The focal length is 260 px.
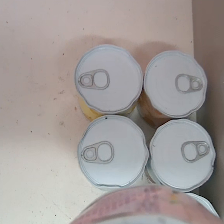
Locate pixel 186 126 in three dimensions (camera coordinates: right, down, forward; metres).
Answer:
(0.084, 0.016, 0.282)

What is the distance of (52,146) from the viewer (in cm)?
33.3

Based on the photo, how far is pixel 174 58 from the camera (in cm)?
30.4

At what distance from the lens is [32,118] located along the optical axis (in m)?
0.34

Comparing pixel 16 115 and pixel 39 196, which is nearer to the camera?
pixel 39 196

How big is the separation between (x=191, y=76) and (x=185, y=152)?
85 millimetres

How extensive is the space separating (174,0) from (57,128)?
0.24m

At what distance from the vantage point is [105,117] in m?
0.28

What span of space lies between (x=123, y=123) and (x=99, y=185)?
6.6cm

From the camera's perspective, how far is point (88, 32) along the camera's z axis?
37.7cm

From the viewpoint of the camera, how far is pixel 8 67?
0.36 metres

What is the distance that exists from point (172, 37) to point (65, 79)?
16.1cm

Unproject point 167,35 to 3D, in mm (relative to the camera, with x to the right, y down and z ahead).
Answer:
(82, -101, 382)

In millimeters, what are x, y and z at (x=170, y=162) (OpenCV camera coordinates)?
(64, 51, 272)

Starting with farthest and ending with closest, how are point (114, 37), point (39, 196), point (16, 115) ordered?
1. point (114, 37)
2. point (16, 115)
3. point (39, 196)

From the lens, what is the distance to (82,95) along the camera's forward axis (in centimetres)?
28.7

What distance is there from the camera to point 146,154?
272 mm

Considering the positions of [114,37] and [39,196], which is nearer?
[39,196]

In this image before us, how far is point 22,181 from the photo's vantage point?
0.32 meters

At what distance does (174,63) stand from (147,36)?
0.09 m

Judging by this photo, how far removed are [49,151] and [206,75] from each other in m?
0.22

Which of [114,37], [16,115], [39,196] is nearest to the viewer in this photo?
[39,196]
